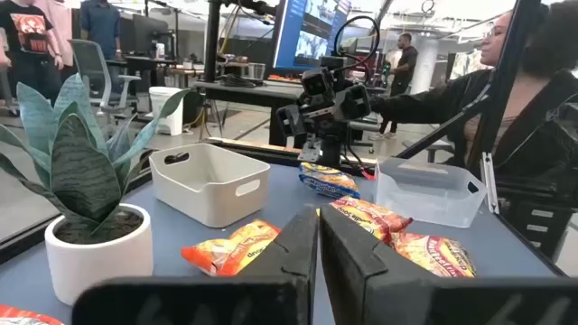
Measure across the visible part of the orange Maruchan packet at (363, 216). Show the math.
True span: about 11.4 cm
Edge pixels: (333, 203), (398, 231)
Span in the image = sqrt((398 - 333)^2 + (231 - 203)^2) = 71 px
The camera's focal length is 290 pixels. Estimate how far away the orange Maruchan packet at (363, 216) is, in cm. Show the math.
Depth = focal length * true span / span in the image = 290 * 11.4 / 71 = 46.6 cm
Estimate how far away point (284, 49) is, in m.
1.030
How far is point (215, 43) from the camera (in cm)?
123.6
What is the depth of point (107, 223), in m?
0.314
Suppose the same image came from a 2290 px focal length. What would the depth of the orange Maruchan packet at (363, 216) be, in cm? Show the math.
Depth = focal length * true span / span in the image = 2290 * 11.4 / 71 = 367.7 cm
